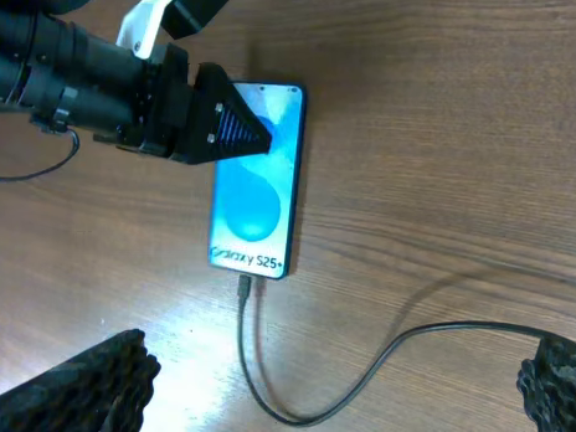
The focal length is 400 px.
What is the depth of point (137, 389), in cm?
9.0
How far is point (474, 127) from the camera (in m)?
0.267
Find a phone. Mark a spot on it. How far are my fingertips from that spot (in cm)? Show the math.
Where the fingertips would meet: at (341, 355), depth: about 9.5 cm
Phone: at (253, 204), depth: about 34.2 cm
Ahead = object depth - fingertip depth = 34.2 - 9.5 = 24.7 cm
Right of the fingertips: about -7.5 cm
Down from the fingertips: about -3.7 cm
Distance = sqrt(ahead^2 + right^2 + down^2) = sqrt(24.7^2 + (-7.5)^2 + (-3.7)^2) = 26.1 cm
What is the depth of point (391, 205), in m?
0.294
